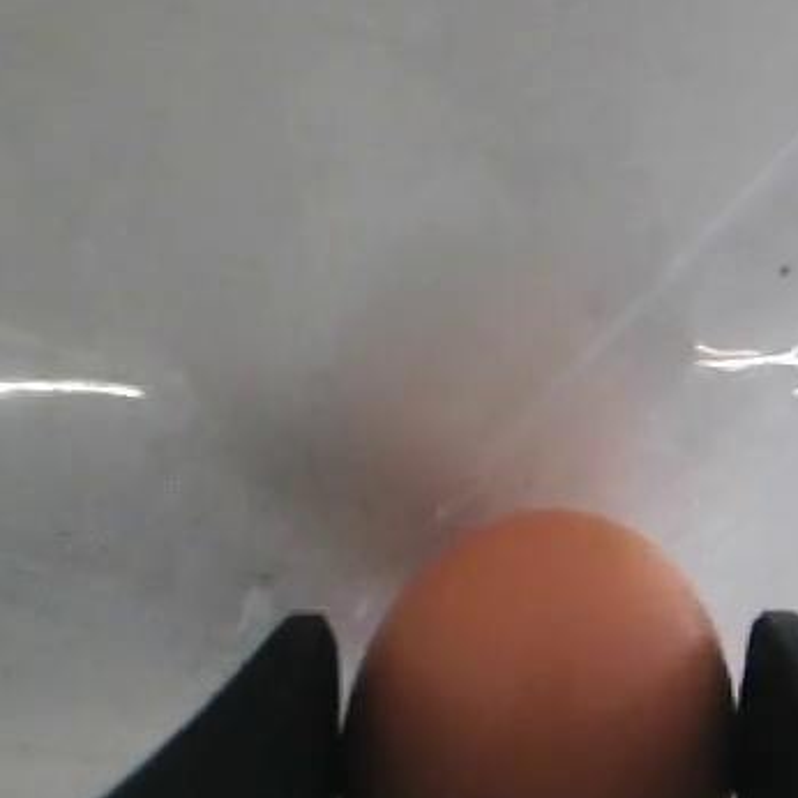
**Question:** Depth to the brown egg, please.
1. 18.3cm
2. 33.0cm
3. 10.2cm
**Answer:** 3

